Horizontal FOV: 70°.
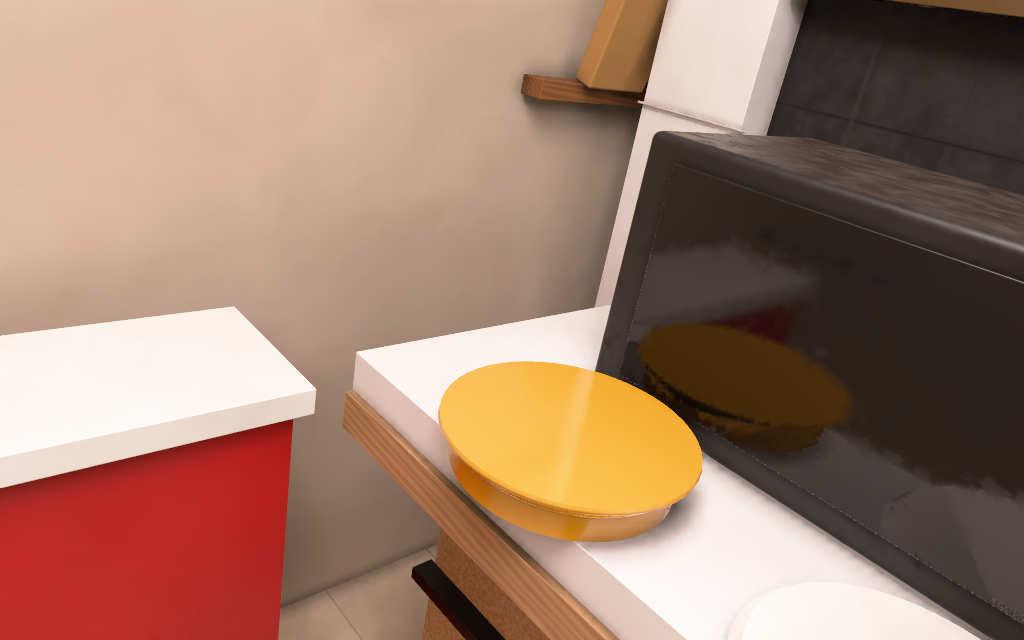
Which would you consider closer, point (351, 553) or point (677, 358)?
point (677, 358)

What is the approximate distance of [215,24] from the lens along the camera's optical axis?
3.630 feet

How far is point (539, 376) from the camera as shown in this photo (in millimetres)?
916

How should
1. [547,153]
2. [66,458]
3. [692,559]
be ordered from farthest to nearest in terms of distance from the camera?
[547,153]
[66,458]
[692,559]

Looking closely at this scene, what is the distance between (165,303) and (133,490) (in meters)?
0.435

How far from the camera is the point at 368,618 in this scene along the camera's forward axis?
1731 mm

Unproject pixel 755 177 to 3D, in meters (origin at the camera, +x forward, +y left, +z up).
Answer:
(0.810, -0.268, 0.157)

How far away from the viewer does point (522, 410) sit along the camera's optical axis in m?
0.832

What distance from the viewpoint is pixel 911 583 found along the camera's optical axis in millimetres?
744

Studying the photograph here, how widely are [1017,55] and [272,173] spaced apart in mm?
1225

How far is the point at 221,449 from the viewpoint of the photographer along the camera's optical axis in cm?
94.5

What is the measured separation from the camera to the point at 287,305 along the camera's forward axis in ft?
4.553

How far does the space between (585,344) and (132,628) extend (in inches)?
29.33

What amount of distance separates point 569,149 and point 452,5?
1.526ft

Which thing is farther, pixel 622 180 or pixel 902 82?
pixel 622 180

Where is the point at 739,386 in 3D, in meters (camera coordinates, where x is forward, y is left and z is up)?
(0.856, -0.265, -0.077)

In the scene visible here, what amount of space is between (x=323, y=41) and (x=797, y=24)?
2.902 ft

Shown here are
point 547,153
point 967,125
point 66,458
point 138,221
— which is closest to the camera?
point 66,458

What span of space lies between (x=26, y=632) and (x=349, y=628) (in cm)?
91.2

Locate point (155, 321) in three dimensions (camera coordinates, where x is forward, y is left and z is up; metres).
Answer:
(1.070, 0.519, -0.002)

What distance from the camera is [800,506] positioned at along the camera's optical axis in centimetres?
82.4

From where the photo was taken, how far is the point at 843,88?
53.87 inches

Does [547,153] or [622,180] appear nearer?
[547,153]
